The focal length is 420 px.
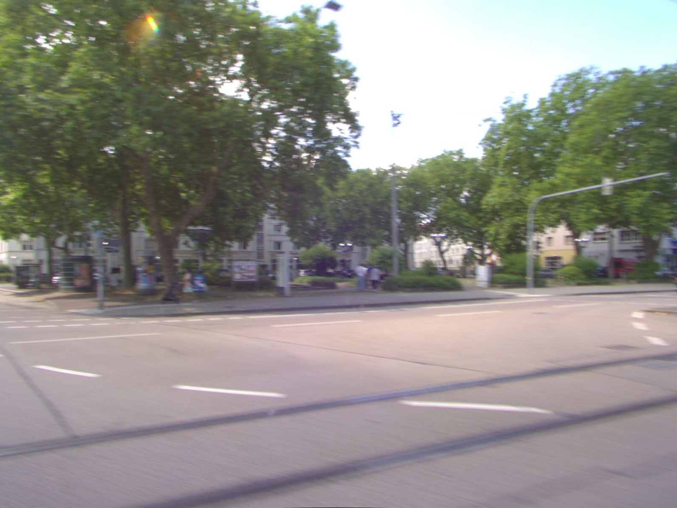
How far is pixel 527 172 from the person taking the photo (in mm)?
51130

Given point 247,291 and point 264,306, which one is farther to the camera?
point 247,291

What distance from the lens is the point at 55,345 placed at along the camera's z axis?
8.15m

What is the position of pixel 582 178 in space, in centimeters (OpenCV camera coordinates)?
(2267, -670, 3906)

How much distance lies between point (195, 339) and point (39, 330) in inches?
180

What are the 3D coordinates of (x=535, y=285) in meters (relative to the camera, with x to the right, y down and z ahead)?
(14.64, 2.21, 31.05)

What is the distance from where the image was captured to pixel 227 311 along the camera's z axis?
16420 mm

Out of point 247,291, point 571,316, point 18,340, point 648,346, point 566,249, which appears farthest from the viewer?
point 566,249

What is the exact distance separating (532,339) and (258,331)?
6.32 meters

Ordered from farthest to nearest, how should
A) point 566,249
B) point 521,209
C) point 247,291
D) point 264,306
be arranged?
point 566,249
point 521,209
point 247,291
point 264,306

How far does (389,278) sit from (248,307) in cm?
1326

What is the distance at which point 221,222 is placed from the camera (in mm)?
30378

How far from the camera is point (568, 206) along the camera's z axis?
145ft

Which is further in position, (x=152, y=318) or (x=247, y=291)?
(x=247, y=291)

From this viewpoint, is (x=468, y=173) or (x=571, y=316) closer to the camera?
(x=571, y=316)

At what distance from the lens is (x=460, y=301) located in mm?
21203

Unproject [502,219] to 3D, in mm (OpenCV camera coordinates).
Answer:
(22537, -4459, 57306)

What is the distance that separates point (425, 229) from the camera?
76.8 m

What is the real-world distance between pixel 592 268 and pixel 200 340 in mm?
34611

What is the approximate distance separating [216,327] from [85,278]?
2682 centimetres

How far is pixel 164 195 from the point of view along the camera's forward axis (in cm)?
3105

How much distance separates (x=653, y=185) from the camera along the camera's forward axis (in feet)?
114

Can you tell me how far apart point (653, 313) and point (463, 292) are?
12.3 meters
